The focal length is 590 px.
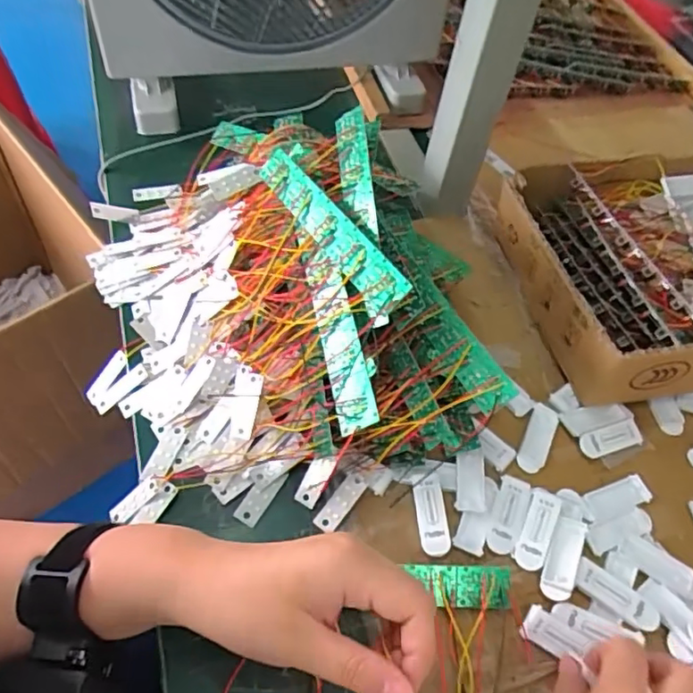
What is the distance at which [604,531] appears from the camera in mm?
417

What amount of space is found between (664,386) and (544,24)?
583 mm

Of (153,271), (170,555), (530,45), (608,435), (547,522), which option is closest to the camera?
(170,555)

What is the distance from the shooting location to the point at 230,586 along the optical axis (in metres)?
0.287

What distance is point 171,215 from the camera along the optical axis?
0.563 metres

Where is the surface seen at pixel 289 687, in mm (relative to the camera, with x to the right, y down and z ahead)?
(-34, 205, 353)

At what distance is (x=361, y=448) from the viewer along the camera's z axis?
0.421m

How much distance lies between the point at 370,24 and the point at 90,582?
1.963 feet

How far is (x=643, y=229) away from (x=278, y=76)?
0.425 m

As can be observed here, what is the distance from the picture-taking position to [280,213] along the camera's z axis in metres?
0.434

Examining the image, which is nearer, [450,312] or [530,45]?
[450,312]

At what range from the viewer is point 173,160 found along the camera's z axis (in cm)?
62.3

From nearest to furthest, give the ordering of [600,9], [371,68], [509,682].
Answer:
1. [509,682]
2. [371,68]
3. [600,9]

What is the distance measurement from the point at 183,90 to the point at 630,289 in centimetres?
52.5

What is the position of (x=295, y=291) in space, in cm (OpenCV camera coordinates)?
(-3.6, -3.8, 40.8)

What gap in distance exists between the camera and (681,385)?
1.537 ft

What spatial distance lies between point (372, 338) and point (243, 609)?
182 millimetres

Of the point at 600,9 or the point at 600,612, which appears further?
the point at 600,9

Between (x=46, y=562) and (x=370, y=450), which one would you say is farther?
(x=370, y=450)

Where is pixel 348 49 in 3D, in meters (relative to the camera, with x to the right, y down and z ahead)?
(0.003, -0.334, 0.659)

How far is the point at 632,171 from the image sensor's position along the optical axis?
22.13 inches

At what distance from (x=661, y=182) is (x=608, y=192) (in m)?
0.047

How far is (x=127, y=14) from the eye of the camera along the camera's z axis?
2.108 ft
